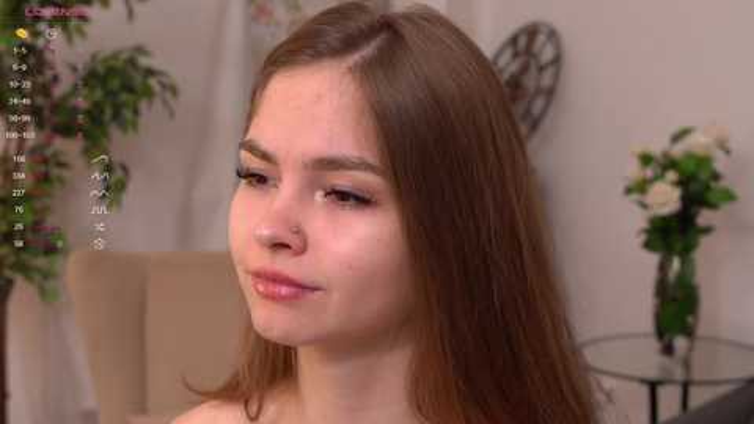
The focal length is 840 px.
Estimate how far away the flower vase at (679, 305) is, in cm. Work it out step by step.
Edge pixels: (671, 254), (671, 356)
Physical size ≈ 23.2 cm
Size in the image = 356 - 254 = 102 px
Distance from the camera = focal length · physical size / size in the image = 840 · 23.2 / 102 = 191.1 cm
